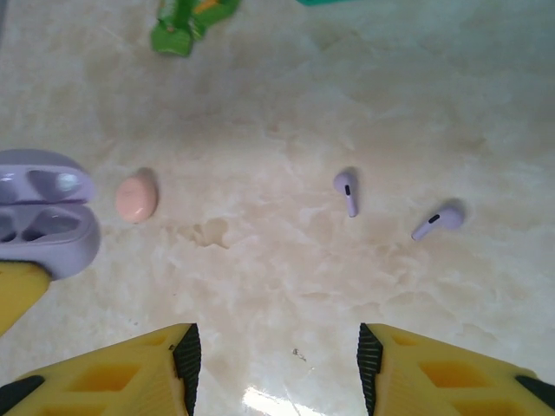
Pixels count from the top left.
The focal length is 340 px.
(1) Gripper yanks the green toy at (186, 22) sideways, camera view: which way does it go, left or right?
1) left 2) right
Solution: 2
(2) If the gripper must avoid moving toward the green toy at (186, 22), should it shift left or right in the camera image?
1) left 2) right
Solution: 2
